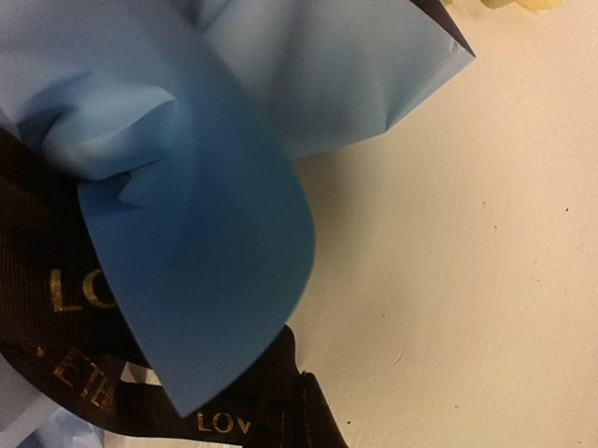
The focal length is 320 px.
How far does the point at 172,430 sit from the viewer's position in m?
0.084

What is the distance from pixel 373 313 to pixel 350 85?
0.091 meters

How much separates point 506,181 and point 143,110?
0.543ft

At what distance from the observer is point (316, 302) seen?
130 mm

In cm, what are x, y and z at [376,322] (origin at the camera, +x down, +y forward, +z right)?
(4.2, 13.0, 3.6)

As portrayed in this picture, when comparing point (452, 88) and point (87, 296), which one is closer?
point (87, 296)

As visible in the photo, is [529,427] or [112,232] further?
[529,427]

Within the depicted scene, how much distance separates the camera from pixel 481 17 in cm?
15.8

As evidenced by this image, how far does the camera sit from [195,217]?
0.071 m

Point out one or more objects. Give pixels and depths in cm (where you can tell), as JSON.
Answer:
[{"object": "light blue paper", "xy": [201, 271]}, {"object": "black ribbon", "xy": [56, 308], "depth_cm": 5.3}]

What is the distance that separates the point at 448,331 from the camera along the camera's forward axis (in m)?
0.131

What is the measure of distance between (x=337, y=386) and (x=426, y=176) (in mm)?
102

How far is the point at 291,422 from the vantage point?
6.6 cm

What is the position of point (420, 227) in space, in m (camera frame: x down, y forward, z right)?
(0.001, 0.136, 0.057)

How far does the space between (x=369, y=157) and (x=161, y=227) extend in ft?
0.329

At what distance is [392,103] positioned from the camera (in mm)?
100

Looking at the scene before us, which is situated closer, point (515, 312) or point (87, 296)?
point (87, 296)

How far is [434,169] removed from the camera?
0.462 feet
